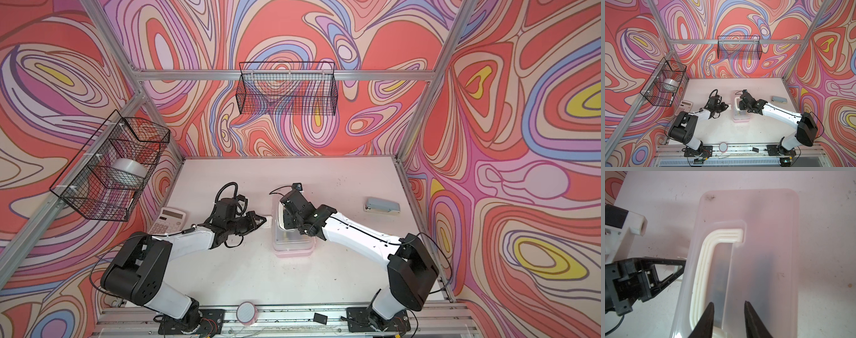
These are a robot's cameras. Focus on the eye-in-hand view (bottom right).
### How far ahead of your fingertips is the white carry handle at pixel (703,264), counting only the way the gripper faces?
About 4.3 cm.

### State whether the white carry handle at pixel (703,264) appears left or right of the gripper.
Left!

